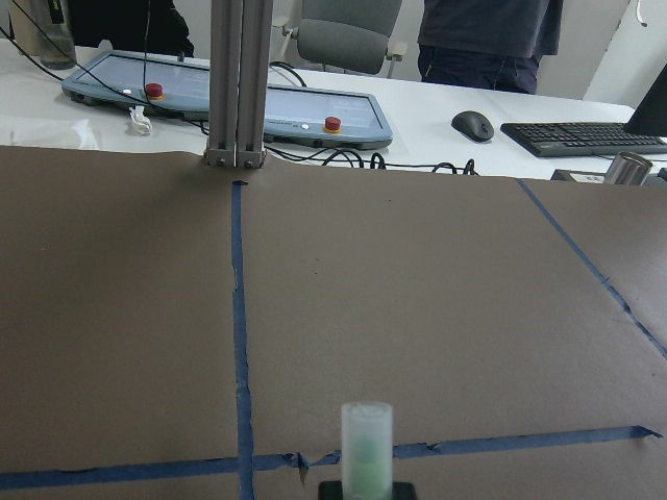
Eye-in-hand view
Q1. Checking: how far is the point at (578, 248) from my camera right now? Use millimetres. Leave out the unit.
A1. 584

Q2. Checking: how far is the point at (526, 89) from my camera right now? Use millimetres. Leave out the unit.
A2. 1438

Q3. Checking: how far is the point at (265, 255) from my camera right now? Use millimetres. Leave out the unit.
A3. 477

